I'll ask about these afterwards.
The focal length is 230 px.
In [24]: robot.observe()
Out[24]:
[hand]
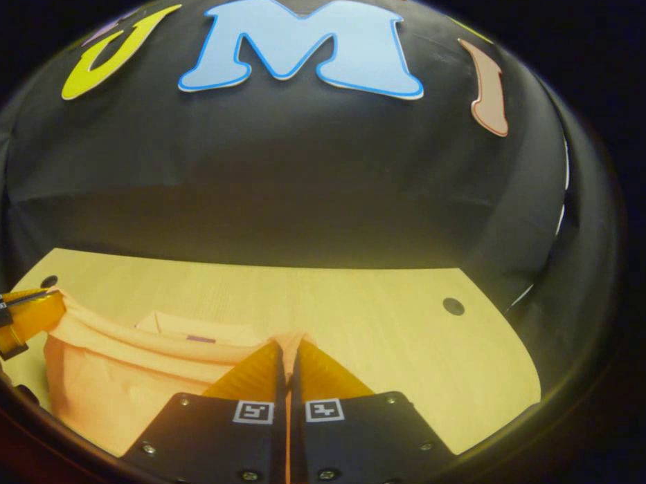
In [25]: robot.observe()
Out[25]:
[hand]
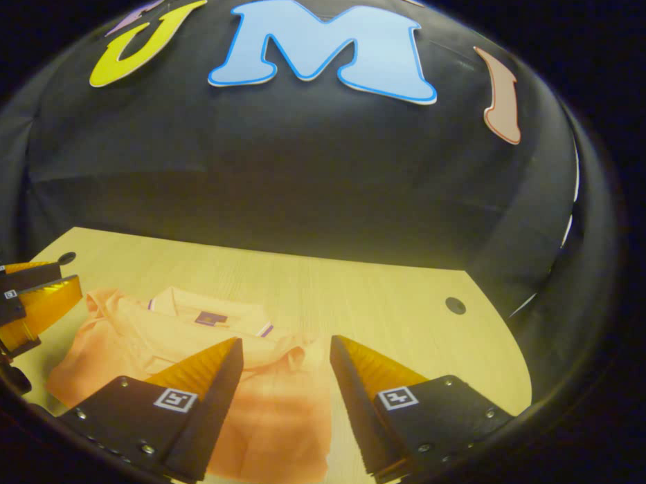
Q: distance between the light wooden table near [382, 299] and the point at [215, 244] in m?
0.320
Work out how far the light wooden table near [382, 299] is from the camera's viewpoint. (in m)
0.342
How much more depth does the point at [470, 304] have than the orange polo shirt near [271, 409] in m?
0.222
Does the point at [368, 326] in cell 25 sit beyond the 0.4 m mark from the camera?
no
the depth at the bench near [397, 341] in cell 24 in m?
0.263
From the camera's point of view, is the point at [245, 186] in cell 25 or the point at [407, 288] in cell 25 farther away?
point at [407, 288] in cell 25
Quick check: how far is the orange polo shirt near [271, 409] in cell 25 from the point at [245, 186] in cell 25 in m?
0.341
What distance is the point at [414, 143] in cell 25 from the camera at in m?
0.295
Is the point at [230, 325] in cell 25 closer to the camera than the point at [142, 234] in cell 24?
yes
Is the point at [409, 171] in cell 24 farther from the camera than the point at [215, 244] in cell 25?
no
